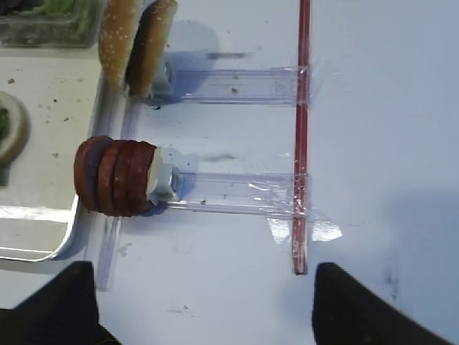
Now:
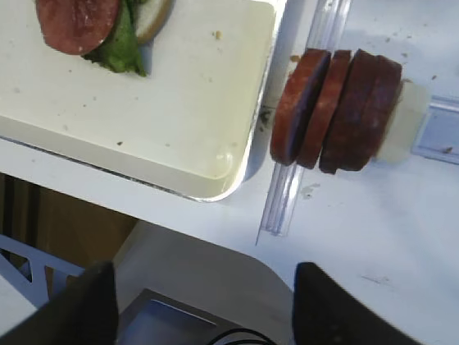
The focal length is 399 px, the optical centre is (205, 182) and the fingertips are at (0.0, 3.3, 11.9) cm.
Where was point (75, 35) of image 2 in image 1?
out of view
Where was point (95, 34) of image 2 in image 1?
out of view
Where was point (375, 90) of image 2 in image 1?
[136, 151]
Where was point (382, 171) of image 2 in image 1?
[169, 224]
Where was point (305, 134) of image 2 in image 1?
[98, 178]
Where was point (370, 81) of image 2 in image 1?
[133, 148]
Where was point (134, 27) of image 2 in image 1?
out of view
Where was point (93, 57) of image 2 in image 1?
out of view
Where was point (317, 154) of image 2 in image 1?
[108, 192]
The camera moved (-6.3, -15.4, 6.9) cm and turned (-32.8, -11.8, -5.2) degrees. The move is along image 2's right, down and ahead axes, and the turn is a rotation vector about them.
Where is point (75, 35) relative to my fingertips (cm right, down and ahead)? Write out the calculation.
Match in image 1: out of view, so can't triangulate
Estimated depth ≈ 26.1 cm
Right of the camera ≈ -8.4 cm
Down from the camera ≈ -9.5 cm
Offset = (right, down, depth) - fingertips = (-8.4, -9.5, 26.1) - (0.0, 3.3, 11.9) = (-8.4, -12.8, 14.2) cm
Between the fingers? no
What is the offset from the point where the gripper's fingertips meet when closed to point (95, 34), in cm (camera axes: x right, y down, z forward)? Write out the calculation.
Match in image 1: out of view, so can't triangulate
Estimated depth ≈ 25.8 cm
Right of the camera ≈ -7.0 cm
Down from the camera ≈ -9.4 cm
Offset = (right, down, depth) - fingertips = (-7.0, -9.4, 25.8) - (0.0, 3.3, 11.9) = (-7.0, -12.7, 13.9) cm
Between the fingers? no
